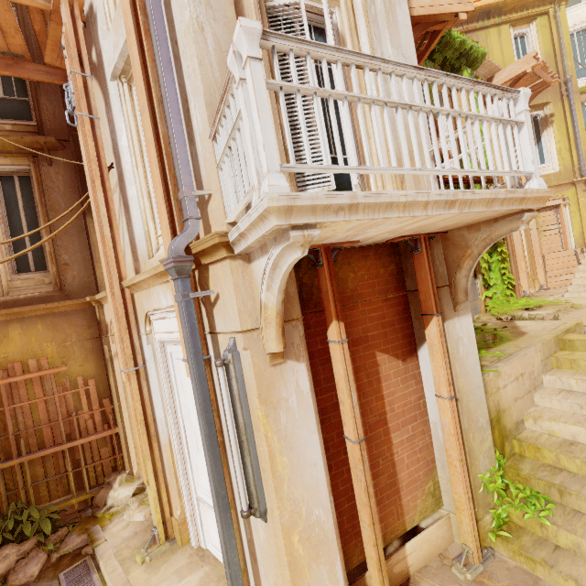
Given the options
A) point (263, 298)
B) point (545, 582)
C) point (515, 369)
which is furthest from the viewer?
point (515, 369)

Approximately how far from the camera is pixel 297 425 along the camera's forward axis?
297cm

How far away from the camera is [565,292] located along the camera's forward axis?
11602 millimetres

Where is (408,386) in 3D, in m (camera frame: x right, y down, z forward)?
(1.64, 1.33, 4.14)

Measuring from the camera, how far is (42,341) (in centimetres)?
634

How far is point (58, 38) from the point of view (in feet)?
18.3

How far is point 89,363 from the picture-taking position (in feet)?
21.9

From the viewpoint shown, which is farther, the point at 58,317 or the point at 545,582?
the point at 58,317

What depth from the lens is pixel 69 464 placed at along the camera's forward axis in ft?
20.5

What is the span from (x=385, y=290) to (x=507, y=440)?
3367 millimetres

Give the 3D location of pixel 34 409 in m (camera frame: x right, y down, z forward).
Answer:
(-5.48, 2.47, 6.20)

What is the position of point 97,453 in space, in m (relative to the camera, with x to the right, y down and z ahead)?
(-4.40, 3.62, 6.59)

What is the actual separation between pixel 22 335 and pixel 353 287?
7.00 meters

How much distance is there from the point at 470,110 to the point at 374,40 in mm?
8220

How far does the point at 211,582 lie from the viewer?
421 cm

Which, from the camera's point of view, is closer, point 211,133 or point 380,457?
point 211,133

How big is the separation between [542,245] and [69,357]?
60.2 ft

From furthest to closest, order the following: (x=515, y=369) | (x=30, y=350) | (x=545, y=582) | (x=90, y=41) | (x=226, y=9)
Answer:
1. (x=30, y=350)
2. (x=90, y=41)
3. (x=515, y=369)
4. (x=545, y=582)
5. (x=226, y=9)

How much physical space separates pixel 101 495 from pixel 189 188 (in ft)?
23.3

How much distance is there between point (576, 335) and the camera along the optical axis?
602cm

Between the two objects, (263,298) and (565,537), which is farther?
(565,537)

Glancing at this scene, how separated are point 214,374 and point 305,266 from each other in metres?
1.62

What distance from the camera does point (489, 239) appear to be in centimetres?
353
